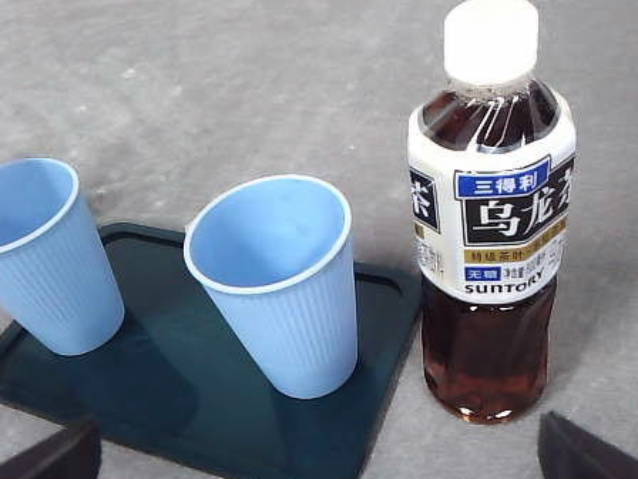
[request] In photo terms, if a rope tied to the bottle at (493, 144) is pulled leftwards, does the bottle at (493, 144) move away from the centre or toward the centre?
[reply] Toward the centre.
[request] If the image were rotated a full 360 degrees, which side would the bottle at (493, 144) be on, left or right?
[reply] Right.
